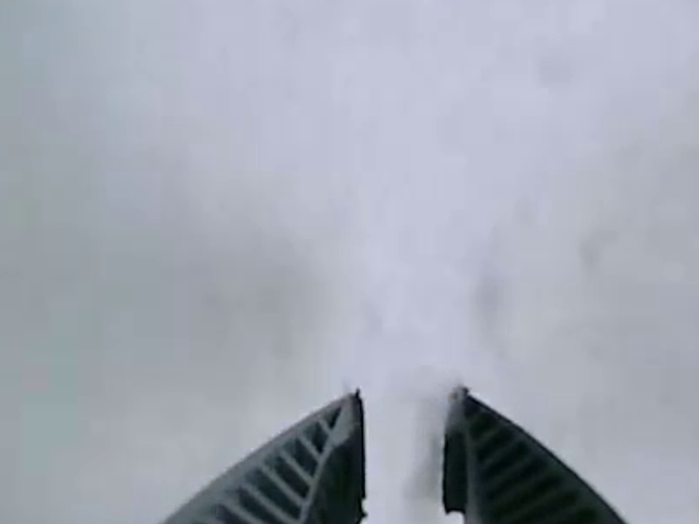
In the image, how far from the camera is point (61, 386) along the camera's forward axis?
8.05 inches

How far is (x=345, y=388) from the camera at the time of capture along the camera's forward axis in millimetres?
190

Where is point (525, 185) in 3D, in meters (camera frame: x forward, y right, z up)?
(0.183, 0.042, 0.018)

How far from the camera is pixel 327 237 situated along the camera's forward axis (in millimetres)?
190

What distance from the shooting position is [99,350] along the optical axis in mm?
203

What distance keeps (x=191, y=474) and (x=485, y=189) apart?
0.10 m

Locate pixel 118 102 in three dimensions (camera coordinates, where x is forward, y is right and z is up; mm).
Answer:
(202, -57, 40)

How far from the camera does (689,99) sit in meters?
0.17

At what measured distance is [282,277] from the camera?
0.630 feet

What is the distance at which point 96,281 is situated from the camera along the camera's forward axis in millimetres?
203

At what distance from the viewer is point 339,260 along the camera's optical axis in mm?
189

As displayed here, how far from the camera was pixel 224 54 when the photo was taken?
19.6 centimetres

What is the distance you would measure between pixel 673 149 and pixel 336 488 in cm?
11.3

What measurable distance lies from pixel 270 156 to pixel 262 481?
0.10m

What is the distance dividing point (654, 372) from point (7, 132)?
17.0 cm

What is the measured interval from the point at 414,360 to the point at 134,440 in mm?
74

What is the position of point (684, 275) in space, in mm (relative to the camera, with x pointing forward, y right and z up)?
(172, 76, -3)

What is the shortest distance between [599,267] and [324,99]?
0.08 meters
